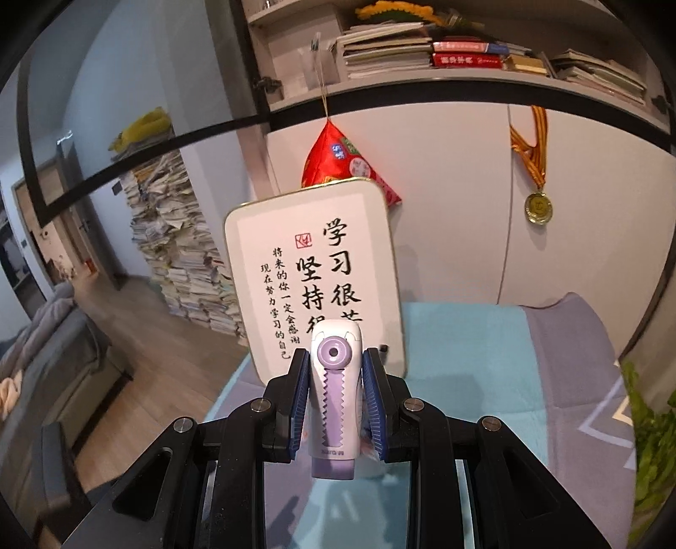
Q: What's the depth to the spot at [414, 389], in centimeters? No need to be exact. Tell me briefly.
A: That's 29 centimetres.
Q: How far is the spot at [434, 438] from me, looking through this camera, in centimeters? No need to be exact. Tell me briefly.
A: Roughly 6 centimetres from the viewpoint.
Q: Of the spot at [512, 281] and the spot at [183, 317], which has the smaller depth? Tell me briefly.
A: The spot at [512, 281] sits closer.
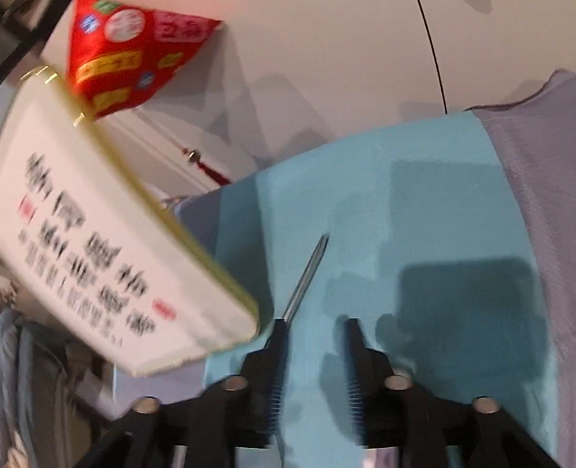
Q: What's the depth to the spot at [532, 136], in centimeters? No need to be exact. Tell me briefly.
A: That's 15 centimetres.
Q: How far is the spot at [127, 114] from me, looking through this camera, in centimeters? No need to be exact. Tell me briefly.
A: Roughly 44 centimetres from the viewpoint.
Q: Of the spot at [235, 300] and the spot at [412, 340], which has the smaller depth? Tell me briefly.
A: The spot at [412, 340] sits closer.
